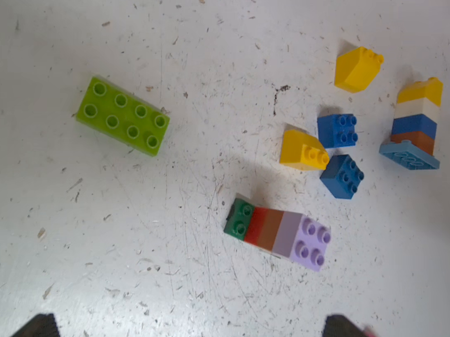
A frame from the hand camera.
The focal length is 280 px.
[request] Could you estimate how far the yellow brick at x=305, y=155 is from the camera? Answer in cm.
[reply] 24.8
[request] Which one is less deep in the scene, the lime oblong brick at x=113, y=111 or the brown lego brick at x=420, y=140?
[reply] lime oblong brick
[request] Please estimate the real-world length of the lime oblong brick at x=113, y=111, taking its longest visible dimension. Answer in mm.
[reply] 63
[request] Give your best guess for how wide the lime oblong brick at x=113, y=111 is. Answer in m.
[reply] 0.033
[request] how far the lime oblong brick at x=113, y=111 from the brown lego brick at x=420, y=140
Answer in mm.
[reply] 335
